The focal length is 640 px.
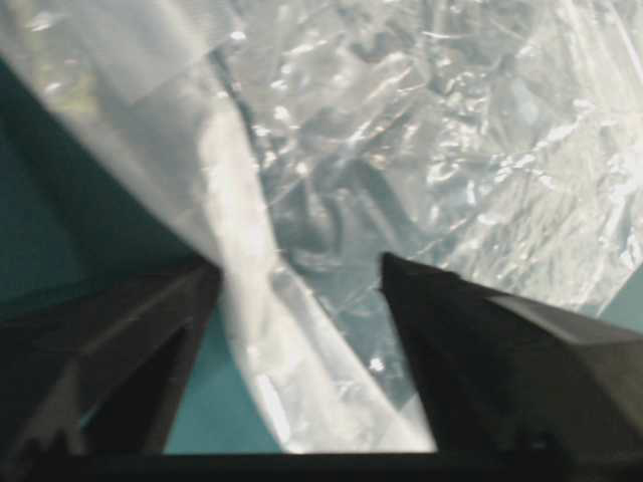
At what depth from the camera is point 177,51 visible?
135 millimetres

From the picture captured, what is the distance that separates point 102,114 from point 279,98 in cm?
5.0

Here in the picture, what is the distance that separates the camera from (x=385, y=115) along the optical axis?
0.580 feet

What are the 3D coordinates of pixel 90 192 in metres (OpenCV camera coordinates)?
(-0.044, -0.009, 0.129)

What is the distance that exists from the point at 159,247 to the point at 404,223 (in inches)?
2.84

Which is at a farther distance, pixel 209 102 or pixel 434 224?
pixel 434 224

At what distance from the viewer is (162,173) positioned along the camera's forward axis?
0.13 m

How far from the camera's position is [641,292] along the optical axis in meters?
0.26

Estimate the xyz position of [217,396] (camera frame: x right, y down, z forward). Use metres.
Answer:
(-0.023, 0.039, 0.157)

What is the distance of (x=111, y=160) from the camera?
12.9cm

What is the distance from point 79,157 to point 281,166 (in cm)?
5.6

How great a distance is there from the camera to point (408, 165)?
18.0 cm

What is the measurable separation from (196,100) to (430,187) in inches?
3.00

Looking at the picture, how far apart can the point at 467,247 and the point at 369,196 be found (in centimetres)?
3.7

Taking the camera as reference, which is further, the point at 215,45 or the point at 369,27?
the point at 369,27

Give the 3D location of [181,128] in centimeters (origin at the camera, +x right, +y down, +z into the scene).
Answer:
(-2.7, -2.3, 13.5)

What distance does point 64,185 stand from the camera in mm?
127

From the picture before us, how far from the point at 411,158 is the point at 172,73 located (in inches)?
2.93

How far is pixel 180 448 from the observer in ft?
0.51

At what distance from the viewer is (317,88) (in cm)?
16.8
